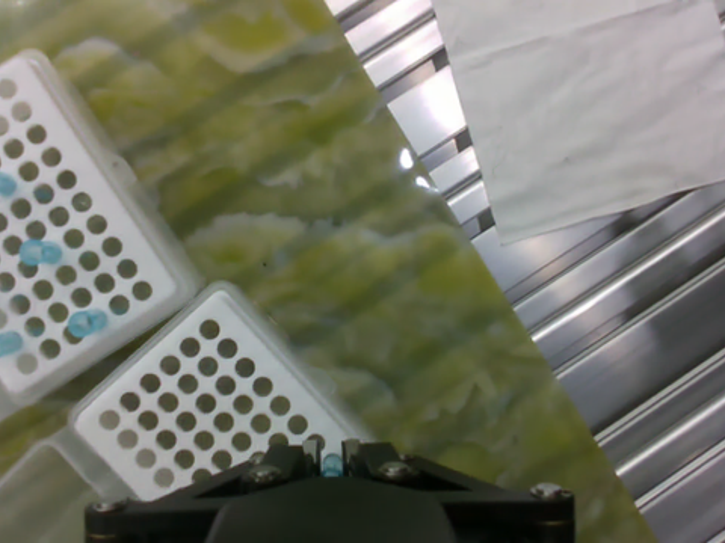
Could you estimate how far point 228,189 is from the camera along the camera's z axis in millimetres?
329

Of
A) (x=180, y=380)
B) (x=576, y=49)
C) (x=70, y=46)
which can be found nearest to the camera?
(x=180, y=380)

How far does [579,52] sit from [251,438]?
0.803ft

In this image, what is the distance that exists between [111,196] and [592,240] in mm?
230

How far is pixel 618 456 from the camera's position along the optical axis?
35.0cm

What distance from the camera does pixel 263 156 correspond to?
33.1 cm

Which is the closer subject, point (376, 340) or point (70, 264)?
point (70, 264)

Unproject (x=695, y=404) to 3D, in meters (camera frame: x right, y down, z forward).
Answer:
(0.169, 0.068, 0.353)

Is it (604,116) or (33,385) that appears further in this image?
(604,116)

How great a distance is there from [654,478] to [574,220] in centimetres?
13.6

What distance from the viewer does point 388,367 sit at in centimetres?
33.7

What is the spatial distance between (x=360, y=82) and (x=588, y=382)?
0.618 feet

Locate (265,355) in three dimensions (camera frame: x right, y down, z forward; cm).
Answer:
(-3.7, 3.2, 25.9)

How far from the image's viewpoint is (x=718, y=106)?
0.35 m

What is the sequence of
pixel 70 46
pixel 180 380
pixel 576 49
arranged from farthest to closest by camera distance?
pixel 576 49
pixel 70 46
pixel 180 380

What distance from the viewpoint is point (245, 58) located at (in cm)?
32.9

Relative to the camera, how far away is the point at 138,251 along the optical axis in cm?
27.4

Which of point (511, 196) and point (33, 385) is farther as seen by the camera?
point (511, 196)

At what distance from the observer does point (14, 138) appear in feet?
0.87

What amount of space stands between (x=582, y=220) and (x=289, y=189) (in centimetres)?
14.8

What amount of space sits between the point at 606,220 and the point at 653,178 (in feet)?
0.10

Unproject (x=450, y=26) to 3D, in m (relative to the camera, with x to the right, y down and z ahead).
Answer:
(0.044, -0.122, 0.339)

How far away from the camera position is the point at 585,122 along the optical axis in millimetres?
346
